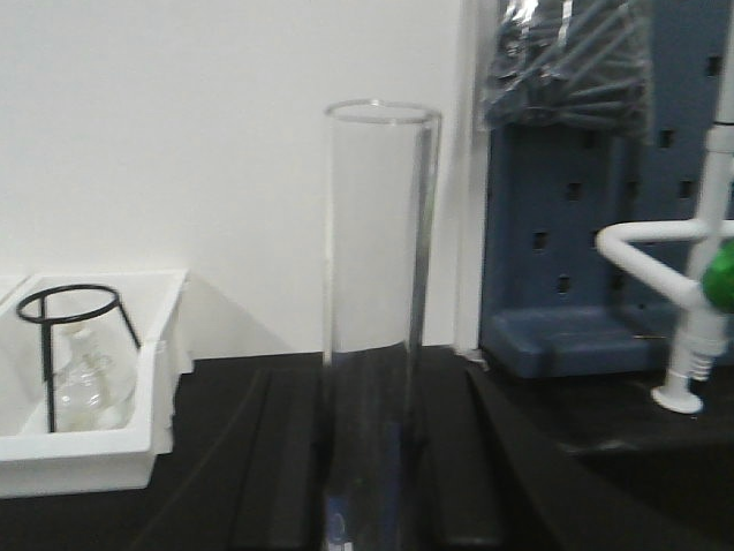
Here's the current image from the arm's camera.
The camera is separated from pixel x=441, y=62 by 60.6 cm.
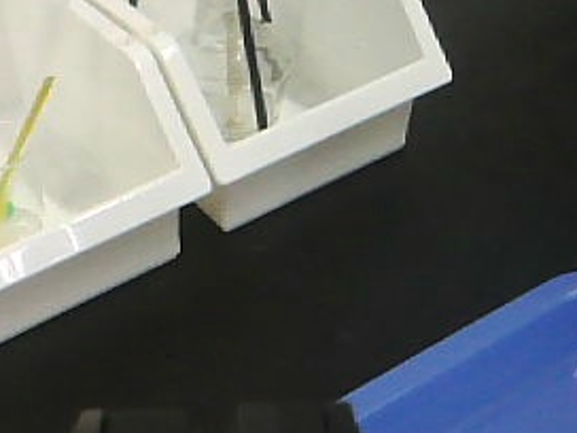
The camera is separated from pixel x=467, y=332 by 46.8 cm.
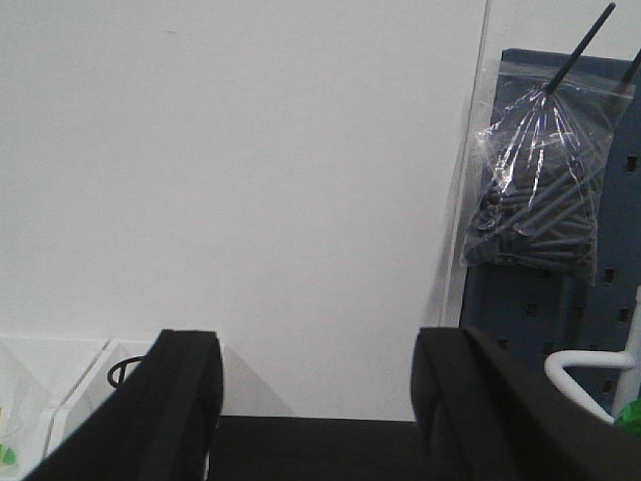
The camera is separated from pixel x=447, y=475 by 8.8 cm.
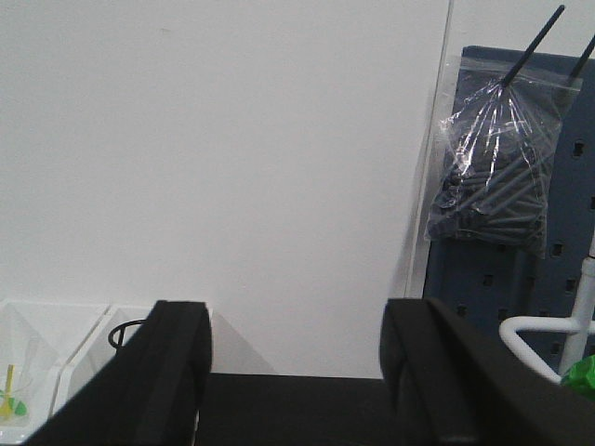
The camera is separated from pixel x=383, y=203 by 73.3 cm.
